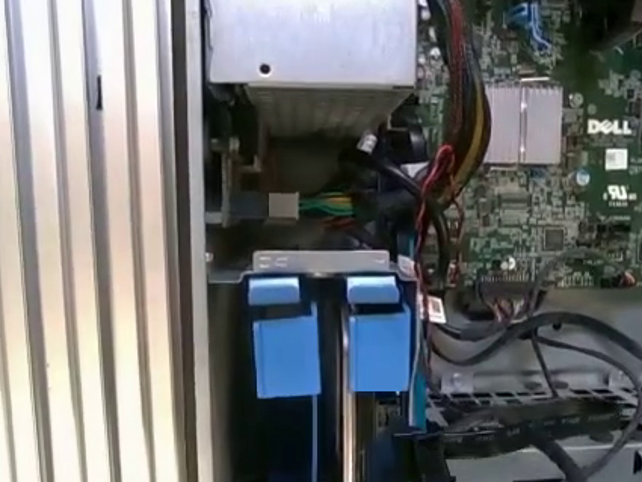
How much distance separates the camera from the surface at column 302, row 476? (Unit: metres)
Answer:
0.270 m
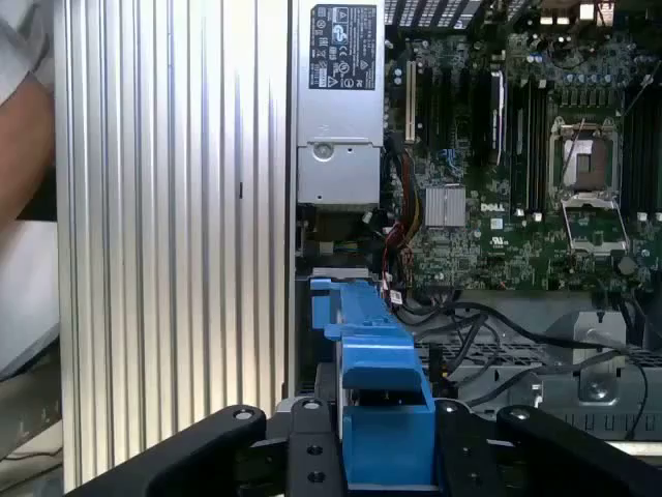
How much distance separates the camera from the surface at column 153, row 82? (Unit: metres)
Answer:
0.475 m
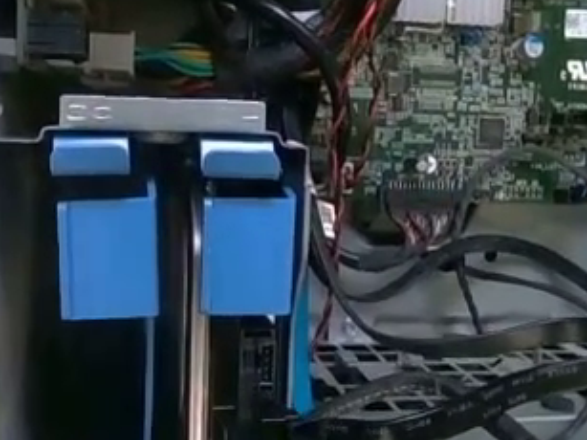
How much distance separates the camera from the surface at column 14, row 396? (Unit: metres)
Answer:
0.202 m
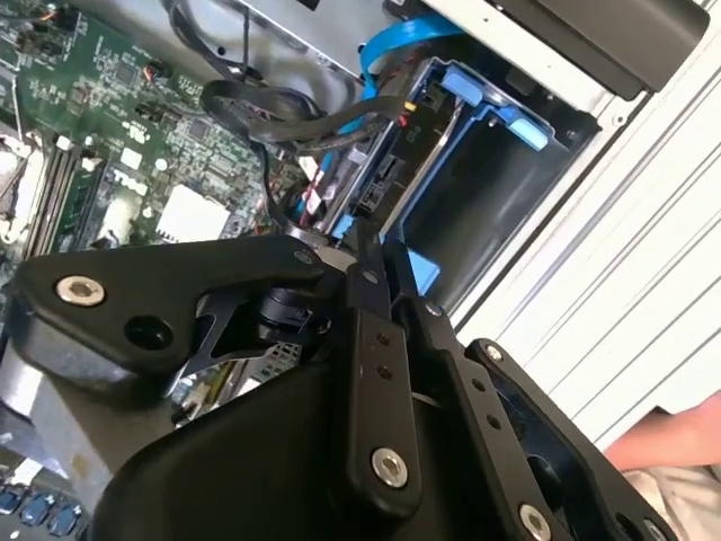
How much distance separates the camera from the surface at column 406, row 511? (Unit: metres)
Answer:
0.061 m
